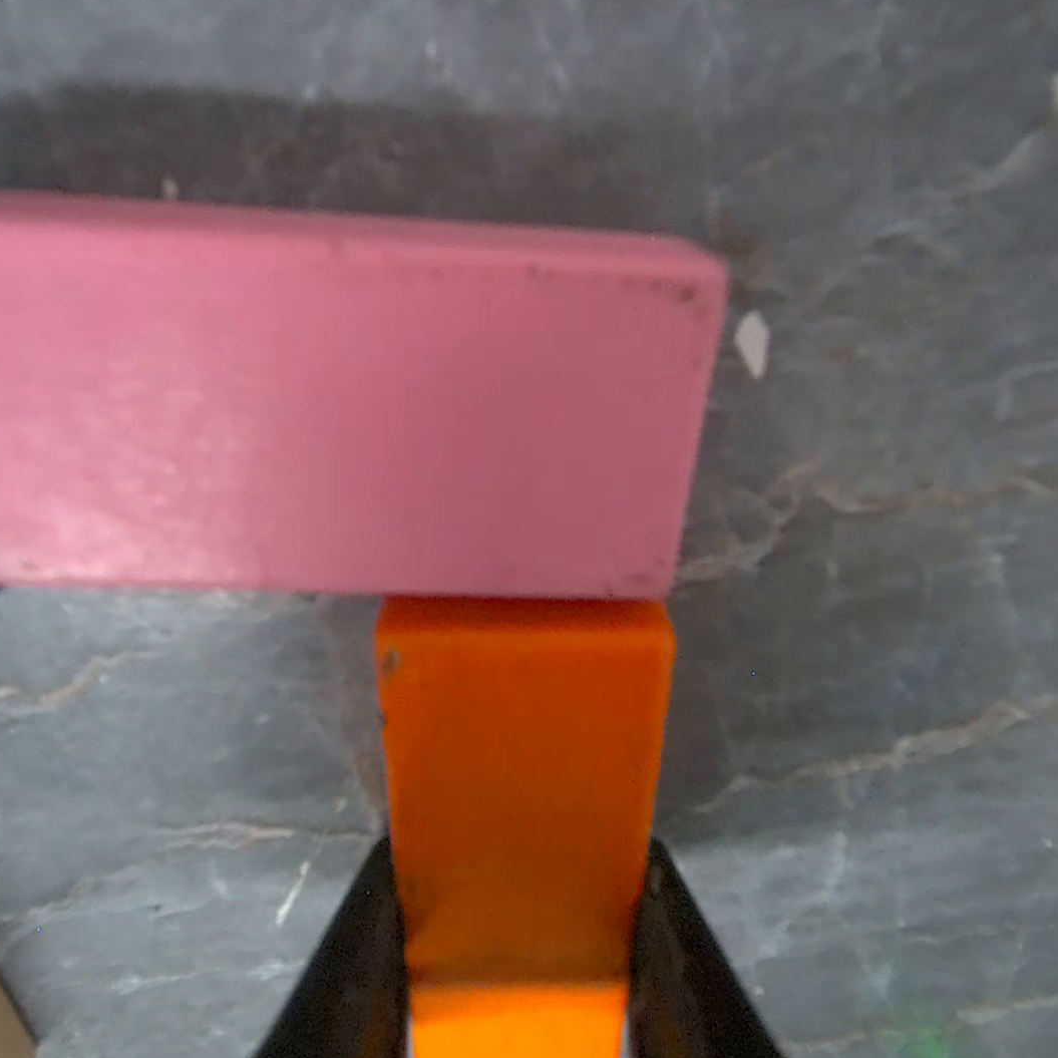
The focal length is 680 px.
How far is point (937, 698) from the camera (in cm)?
9.2
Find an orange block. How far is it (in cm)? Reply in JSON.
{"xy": [522, 716], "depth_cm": 6.9}
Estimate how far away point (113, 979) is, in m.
0.10
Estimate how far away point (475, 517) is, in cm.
5.8
